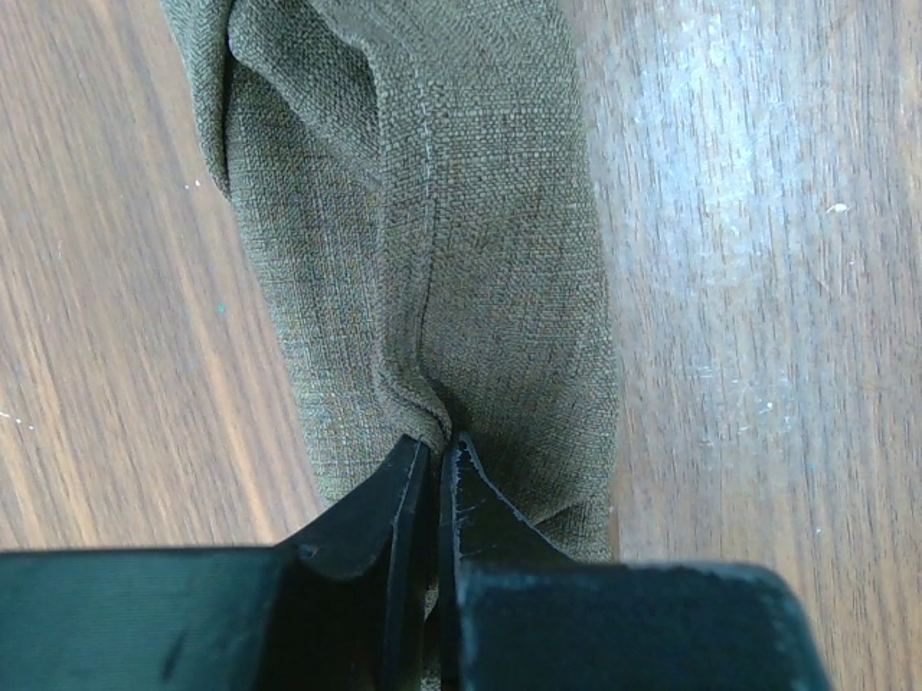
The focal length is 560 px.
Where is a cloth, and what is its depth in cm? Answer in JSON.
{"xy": [395, 143], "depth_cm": 12.5}
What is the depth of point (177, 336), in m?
0.17
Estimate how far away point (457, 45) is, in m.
0.12
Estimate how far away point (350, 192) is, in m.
0.14
